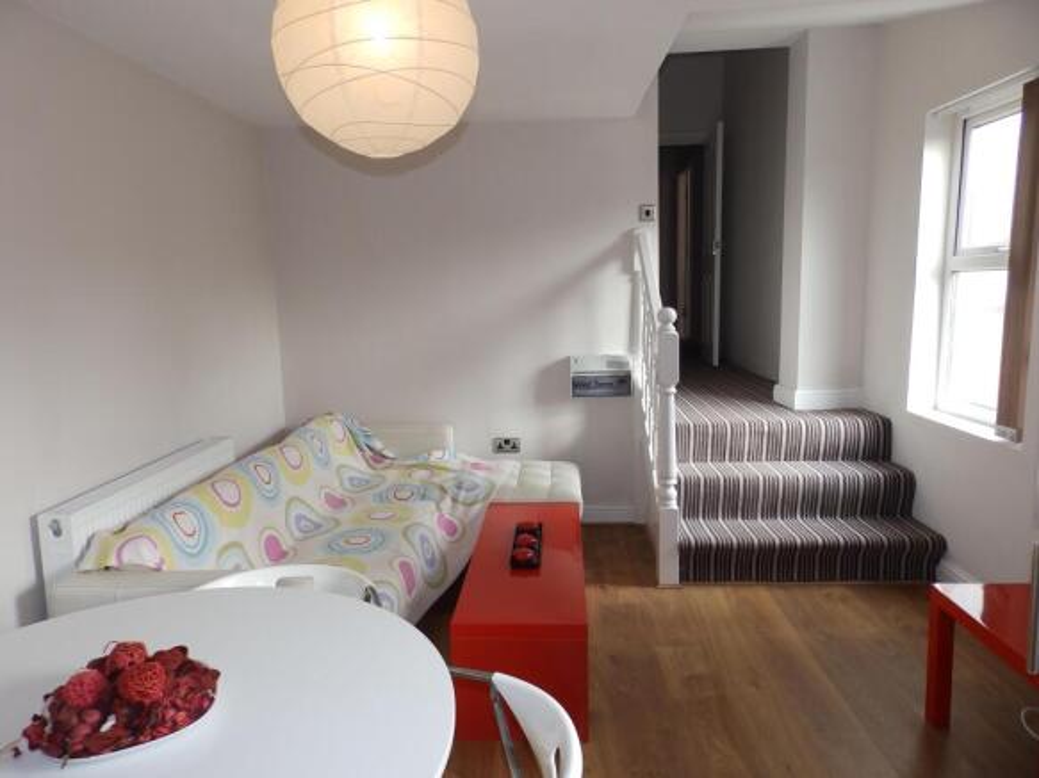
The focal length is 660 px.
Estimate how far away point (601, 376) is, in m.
3.468
